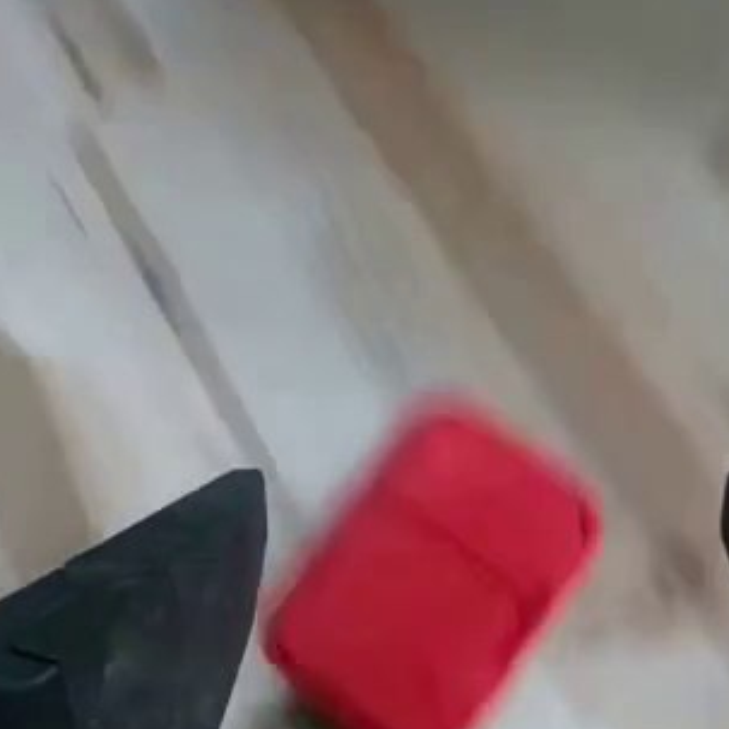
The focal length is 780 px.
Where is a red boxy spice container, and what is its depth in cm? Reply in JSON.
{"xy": [434, 581], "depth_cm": 15.3}
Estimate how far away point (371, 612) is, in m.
0.152
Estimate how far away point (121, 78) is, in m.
0.272
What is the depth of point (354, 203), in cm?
25.8
